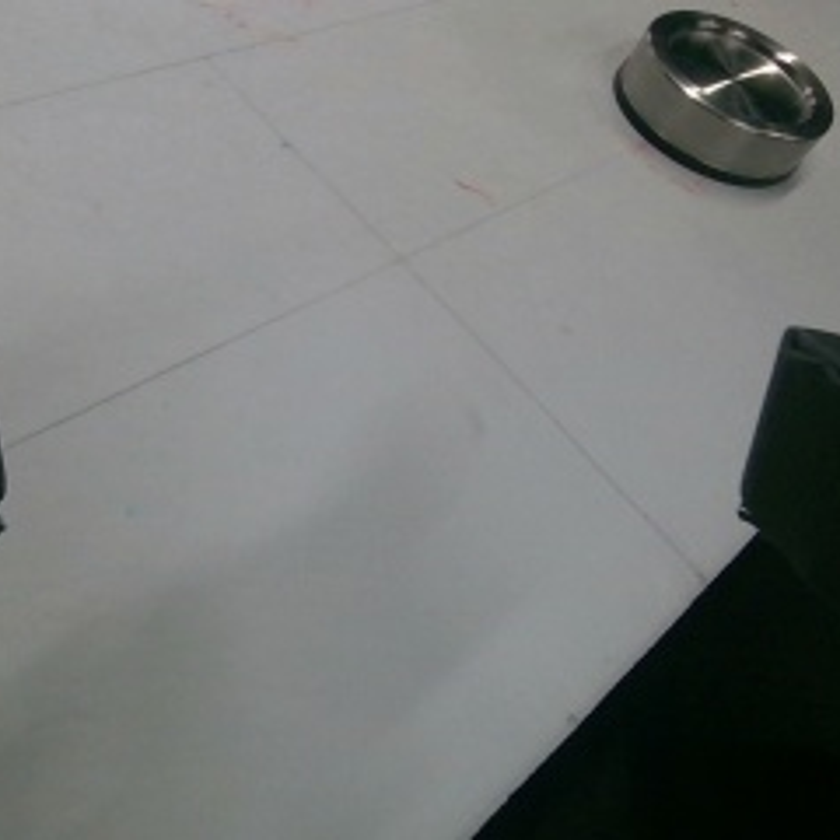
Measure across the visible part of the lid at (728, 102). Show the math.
True size ≈ 6.9 cm
Endpoints: (639, 38), (804, 156)
Apparent size = sqrt((804 - 639)^2 + (156 - 38)^2) = 203 px
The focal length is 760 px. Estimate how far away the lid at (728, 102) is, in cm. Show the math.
Depth = focal length * true size / apparent size = 760 * 6.9 / 203 = 25.8 cm
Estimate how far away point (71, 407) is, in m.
0.15
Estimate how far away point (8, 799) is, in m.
0.12
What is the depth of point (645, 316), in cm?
21.3
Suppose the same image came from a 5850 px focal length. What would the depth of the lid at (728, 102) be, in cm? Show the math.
Depth = focal length * true size / apparent size = 5850 * 6.9 / 203 = 198.8 cm
